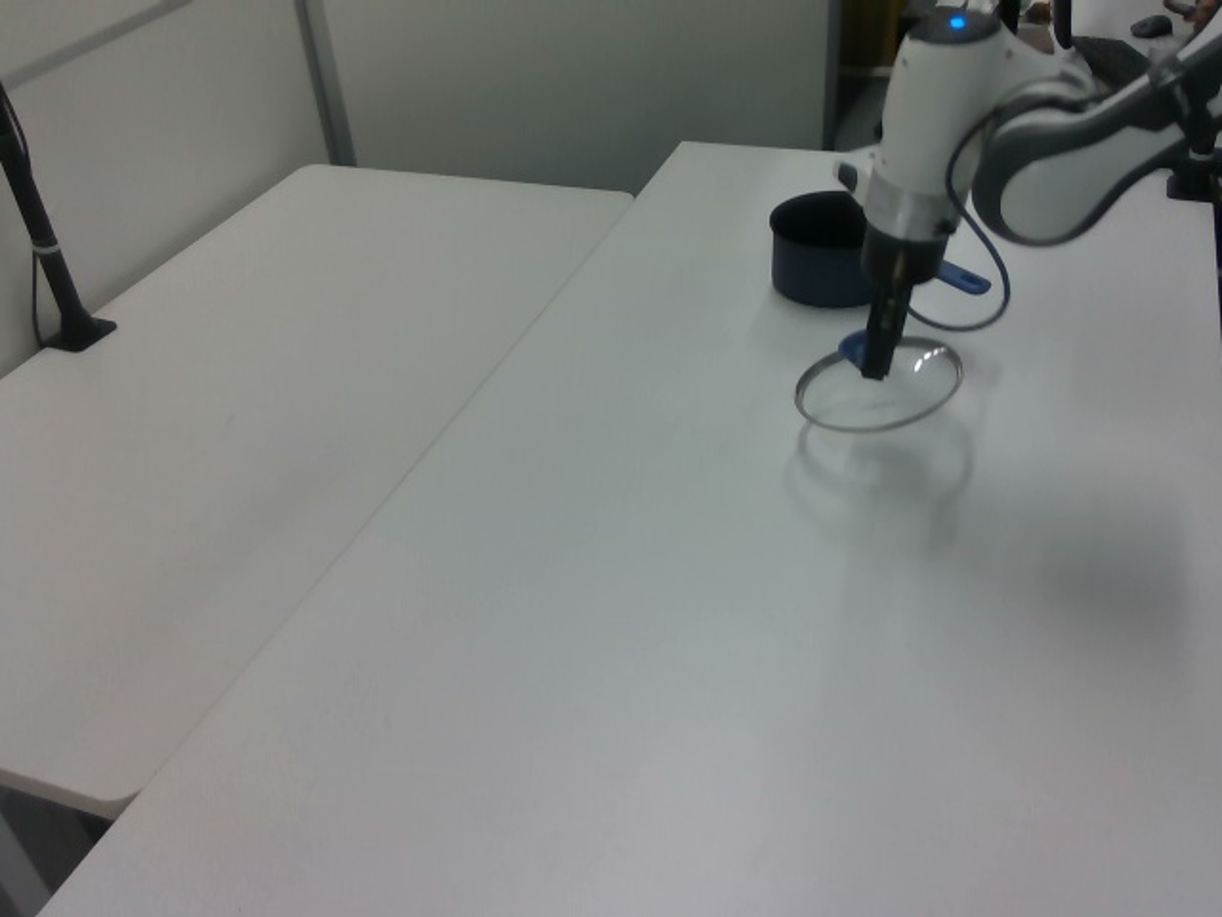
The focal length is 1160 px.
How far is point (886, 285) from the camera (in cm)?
107.7
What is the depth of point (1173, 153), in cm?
85.5
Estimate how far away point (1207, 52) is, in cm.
81.3
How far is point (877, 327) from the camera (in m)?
1.07
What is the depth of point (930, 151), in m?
0.97
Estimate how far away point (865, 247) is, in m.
1.08
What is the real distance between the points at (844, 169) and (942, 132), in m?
0.13
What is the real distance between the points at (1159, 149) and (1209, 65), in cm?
6.4
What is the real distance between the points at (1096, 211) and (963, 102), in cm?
13.9
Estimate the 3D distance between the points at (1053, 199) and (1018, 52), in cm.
13.8
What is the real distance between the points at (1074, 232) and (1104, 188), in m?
0.04
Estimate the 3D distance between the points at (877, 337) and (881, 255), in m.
0.08
